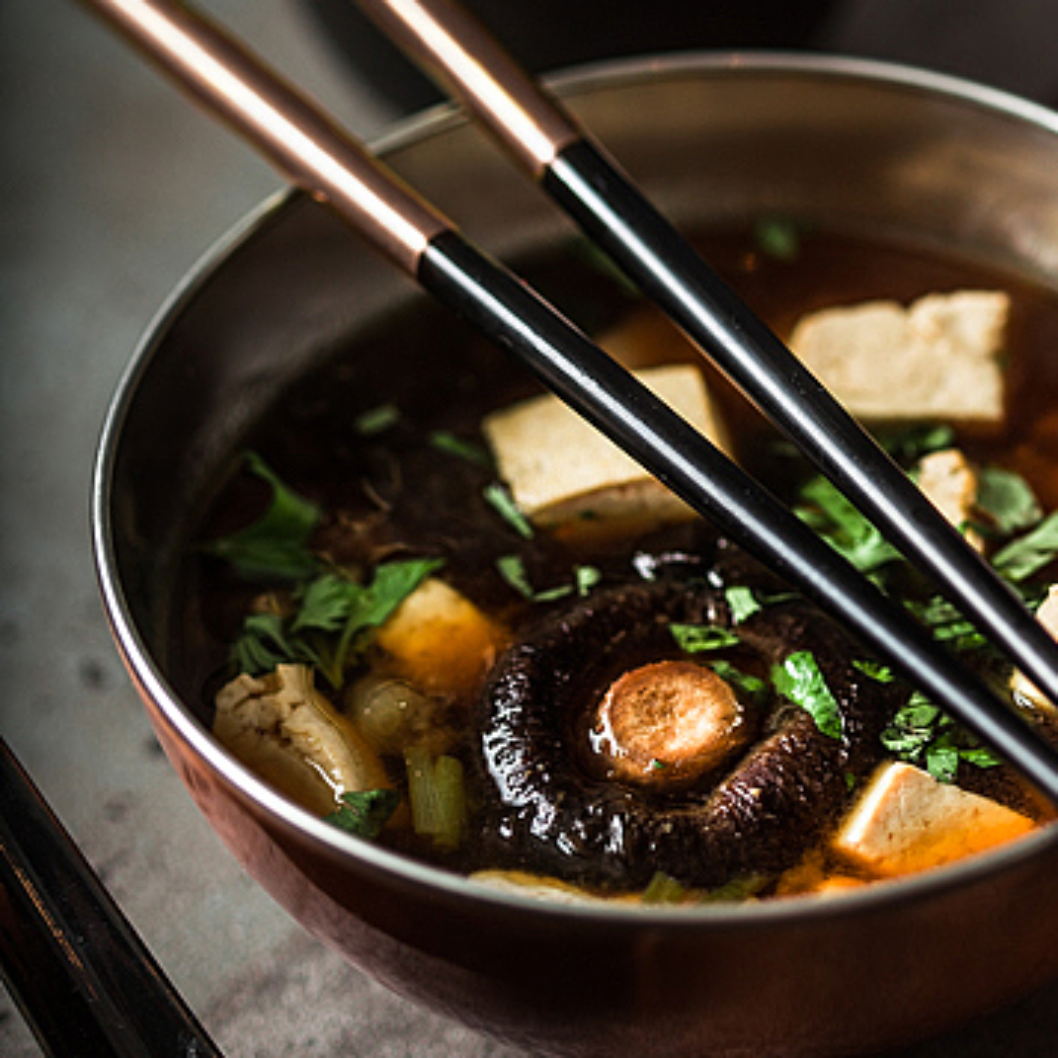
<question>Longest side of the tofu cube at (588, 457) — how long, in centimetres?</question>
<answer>2.5 centimetres</answer>
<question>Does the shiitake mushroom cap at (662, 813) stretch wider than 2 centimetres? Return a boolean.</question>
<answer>true</answer>
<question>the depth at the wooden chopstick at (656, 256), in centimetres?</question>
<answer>40.0 centimetres</answer>
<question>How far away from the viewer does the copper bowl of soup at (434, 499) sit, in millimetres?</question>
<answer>424 millimetres</answer>
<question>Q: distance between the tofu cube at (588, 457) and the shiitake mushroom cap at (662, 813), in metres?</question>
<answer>0.056 metres</answer>
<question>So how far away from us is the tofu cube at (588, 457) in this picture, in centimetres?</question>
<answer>42.2 centimetres</answer>
